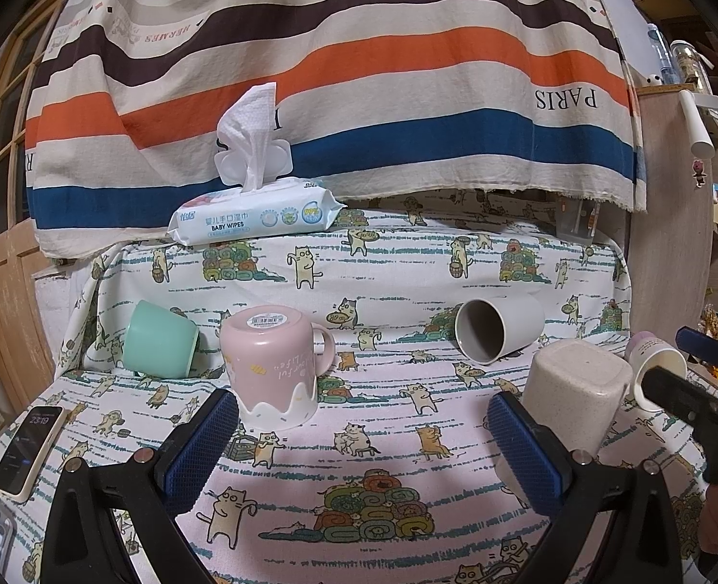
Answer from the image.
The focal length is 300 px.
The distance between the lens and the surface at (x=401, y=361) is 13.7 inches.
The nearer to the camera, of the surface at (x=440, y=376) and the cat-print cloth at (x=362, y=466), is the cat-print cloth at (x=362, y=466).
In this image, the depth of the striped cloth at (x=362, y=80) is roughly 13.2 inches.
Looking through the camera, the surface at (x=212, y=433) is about 3.3 inches away.
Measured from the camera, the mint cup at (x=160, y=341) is 11.2 inches away.
